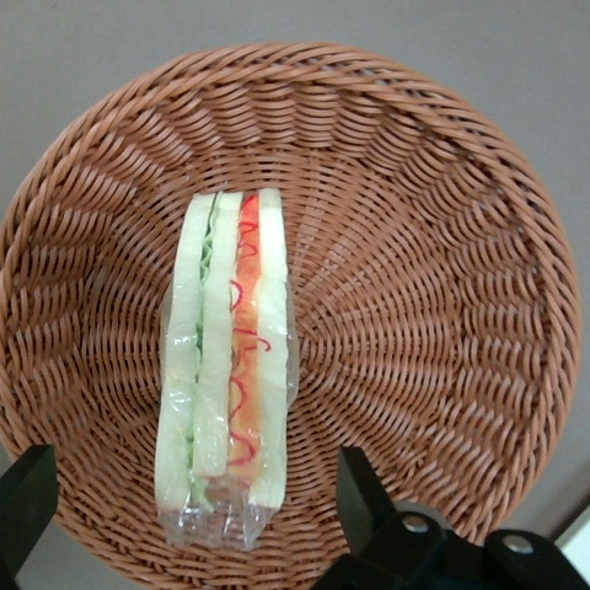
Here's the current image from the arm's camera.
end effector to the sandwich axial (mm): 22
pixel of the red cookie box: not in view
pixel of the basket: (429, 309)
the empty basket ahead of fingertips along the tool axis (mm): can't see any empty basket
